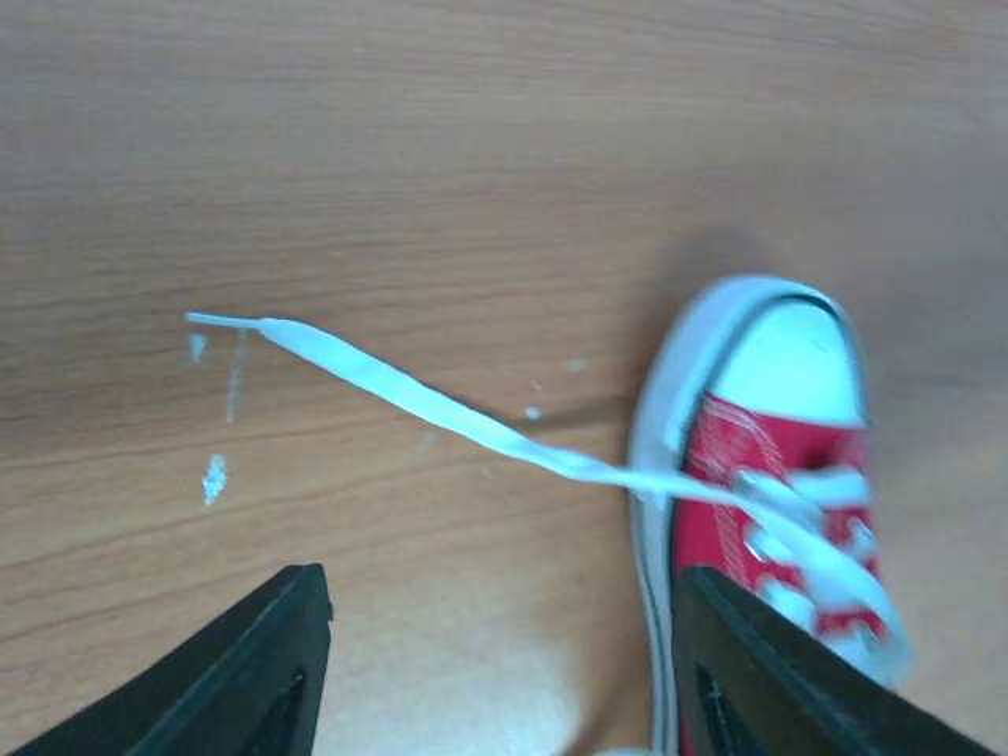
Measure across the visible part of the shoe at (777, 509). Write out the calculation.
True size ≈ 7.6 cm
Edges: (631, 524), (869, 501)
Size in pixels = √((869 - 631)² + (524 - 501)²) = 239 px
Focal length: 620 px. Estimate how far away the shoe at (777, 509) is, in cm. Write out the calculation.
Depth = focal length × true size / size in pixels = 620 × 7.6 / 239 = 19.7 cm
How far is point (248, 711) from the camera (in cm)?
6.7
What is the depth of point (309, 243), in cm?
19.1
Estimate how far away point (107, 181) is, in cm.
17.3
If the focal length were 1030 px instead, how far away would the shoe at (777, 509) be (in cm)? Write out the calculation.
Depth = focal length × true size / size in pixels = 1030 × 7.6 / 239 = 32.8 cm
